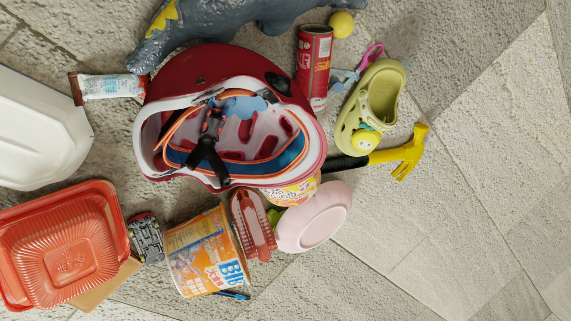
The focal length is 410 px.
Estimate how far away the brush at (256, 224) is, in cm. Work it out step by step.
Opposite edges: (239, 187), (265, 262)
True span parallel to the image plane ≈ 14.4 cm
Span in the image = sqrt((265 - 239)^2 + (262 - 187)^2) = 79 px
Distance = focal length * true span / span in the image = 410 * 14.4 / 79 = 74.7 cm
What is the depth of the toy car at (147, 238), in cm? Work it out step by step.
Opposite edges: (140, 213), (154, 264)
True span parallel to the image plane ≈ 9.0 cm
Span in the image = sqrt((154 - 140)^2 + (264 - 213)^2) = 53 px
Distance = focal length * true span / span in the image = 410 * 9.0 / 53 = 69.6 cm
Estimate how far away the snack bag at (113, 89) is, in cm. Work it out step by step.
Opposite edges: (71, 88), (147, 88)
True span parallel to the image plane ≈ 10.2 cm
Span in the image = 147 - 71 = 76 px
Distance = focal length * true span / span in the image = 410 * 10.2 / 76 = 55.0 cm
